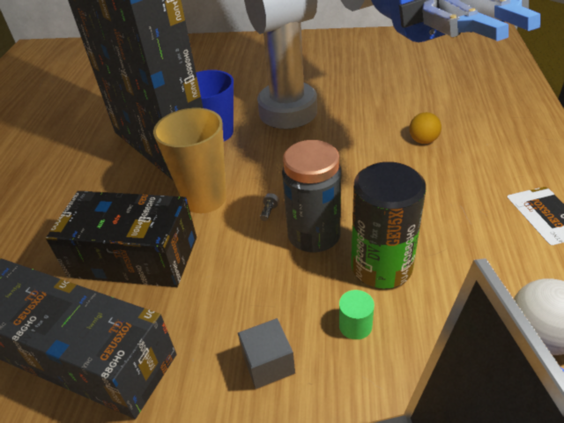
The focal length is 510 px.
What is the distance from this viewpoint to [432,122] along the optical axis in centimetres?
67.7

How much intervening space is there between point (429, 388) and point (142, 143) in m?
0.503

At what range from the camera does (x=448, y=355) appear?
1.109ft

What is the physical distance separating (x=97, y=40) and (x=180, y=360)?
0.409 meters

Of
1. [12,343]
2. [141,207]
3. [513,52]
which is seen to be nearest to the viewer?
[12,343]

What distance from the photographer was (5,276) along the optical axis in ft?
1.607

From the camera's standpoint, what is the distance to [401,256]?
495mm

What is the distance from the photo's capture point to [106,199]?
1.855 feet

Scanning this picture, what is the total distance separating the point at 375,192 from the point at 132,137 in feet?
1.347

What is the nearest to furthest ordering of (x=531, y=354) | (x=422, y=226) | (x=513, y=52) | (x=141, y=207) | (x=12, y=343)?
1. (x=531, y=354)
2. (x=12, y=343)
3. (x=141, y=207)
4. (x=422, y=226)
5. (x=513, y=52)

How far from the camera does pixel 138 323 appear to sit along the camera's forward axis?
0.439m

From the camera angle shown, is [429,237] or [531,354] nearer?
[531,354]

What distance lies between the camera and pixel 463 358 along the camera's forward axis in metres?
0.319

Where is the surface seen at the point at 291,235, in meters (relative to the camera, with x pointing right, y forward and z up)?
(0.010, 0.569, -0.027)

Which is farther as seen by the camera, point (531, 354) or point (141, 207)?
point (141, 207)

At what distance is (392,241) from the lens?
47.8cm

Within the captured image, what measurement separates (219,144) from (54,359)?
0.920 feet

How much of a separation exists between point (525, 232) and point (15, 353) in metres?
0.540

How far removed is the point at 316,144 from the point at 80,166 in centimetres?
38.1

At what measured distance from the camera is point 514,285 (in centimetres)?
52.2

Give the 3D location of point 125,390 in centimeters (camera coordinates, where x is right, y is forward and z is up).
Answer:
(-12.9, 42.1, -14.8)

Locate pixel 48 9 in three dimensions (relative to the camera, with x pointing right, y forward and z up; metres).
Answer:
(-0.466, 1.018, 0.404)

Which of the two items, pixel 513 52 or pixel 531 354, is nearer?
pixel 531 354
